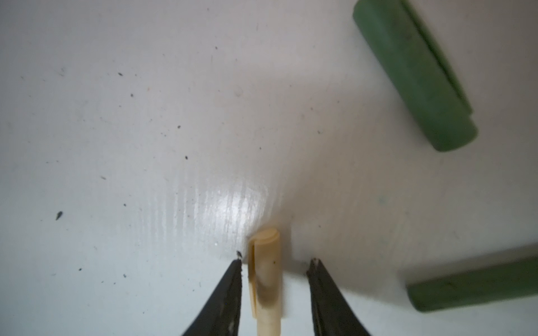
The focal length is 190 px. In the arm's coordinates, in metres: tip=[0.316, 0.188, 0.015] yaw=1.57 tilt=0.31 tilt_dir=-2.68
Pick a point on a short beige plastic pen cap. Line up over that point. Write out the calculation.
Short beige plastic pen cap: at (266, 270)
Where the gripper would land: (273, 270)
Gap right in the image ≈ -0.003 m
Gap up in the image ≈ 0.003 m
Image right, in the arm's axes = (cos(yaw), sin(yaw)) = (cos(1.57), sin(1.57)) = (0.001, 1.000)
Image up, in the arm's axes = (-sin(yaw), cos(yaw)) = (-1.000, 0.001)
Move = gap right * image right + gap up * image up = -0.003 * (0.001, 1.000) + 0.003 * (-1.000, 0.001) = (-0.003, -0.003) m
Goal = tip + move = (0.316, 0.188) + (-0.003, -0.003) = (0.313, 0.185) m
Distance to move = sqrt((-0.003)^2 + (-0.003)^2) = 0.004 m
Lined up before the move (within 0.02 m)? 0.004 < 0.02, so yes
